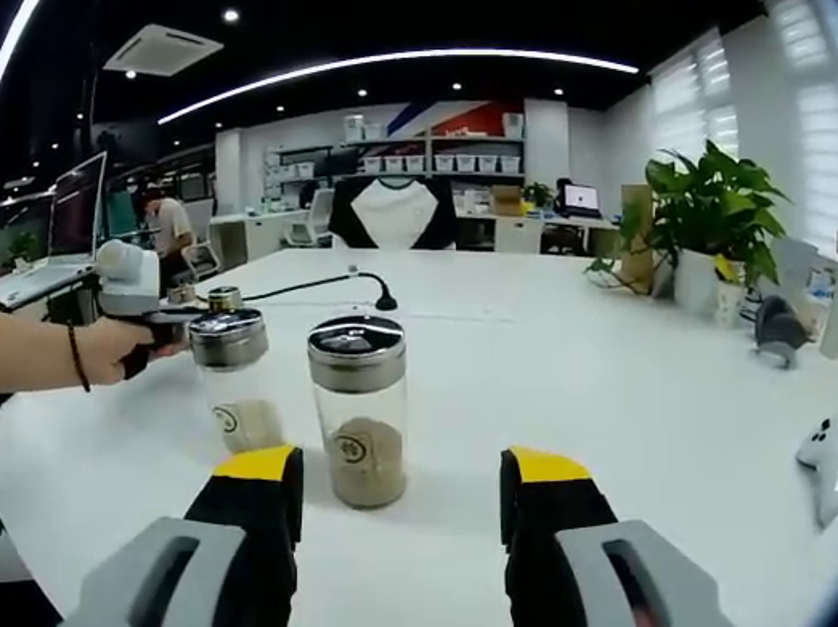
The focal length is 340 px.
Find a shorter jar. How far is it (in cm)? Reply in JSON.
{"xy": [357, 351], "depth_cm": 16.2}
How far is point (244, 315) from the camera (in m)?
0.21
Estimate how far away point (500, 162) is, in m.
4.52
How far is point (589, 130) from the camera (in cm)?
420.9
